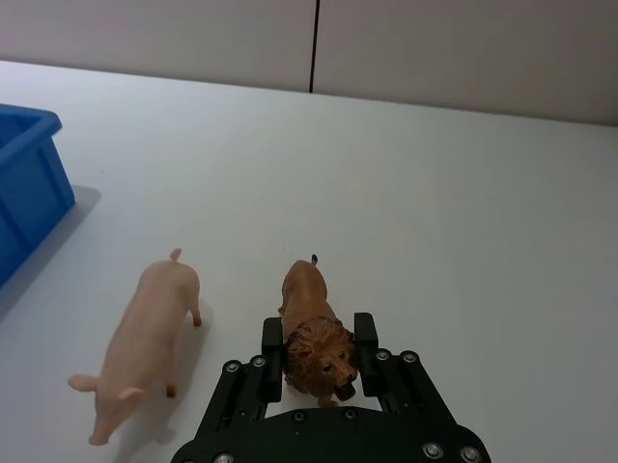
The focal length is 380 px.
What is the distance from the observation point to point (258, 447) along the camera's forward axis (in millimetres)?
100

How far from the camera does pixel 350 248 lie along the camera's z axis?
294mm

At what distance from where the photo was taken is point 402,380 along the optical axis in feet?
0.440

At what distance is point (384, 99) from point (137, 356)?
0.443 m

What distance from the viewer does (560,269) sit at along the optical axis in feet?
0.961

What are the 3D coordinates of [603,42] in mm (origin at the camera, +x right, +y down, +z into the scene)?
(332, -213, 424)

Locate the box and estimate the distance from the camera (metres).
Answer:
[29, 184], 0.249 metres

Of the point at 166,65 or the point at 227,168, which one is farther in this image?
the point at 166,65

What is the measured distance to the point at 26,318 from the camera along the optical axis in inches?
8.88

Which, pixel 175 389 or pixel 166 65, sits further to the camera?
pixel 166 65

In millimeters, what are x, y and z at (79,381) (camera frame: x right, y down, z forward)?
(-100, 66, 165)

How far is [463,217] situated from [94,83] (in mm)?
455

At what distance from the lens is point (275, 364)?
14.8 centimetres

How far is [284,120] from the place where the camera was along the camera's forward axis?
0.437 m

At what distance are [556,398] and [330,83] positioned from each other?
41.5 centimetres

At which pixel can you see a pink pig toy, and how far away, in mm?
[145,348], 168 mm

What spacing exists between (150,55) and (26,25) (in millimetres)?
150

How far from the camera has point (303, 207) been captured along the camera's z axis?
326mm

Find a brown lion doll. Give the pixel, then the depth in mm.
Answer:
(306, 302), 172 mm

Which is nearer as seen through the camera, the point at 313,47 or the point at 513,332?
the point at 513,332
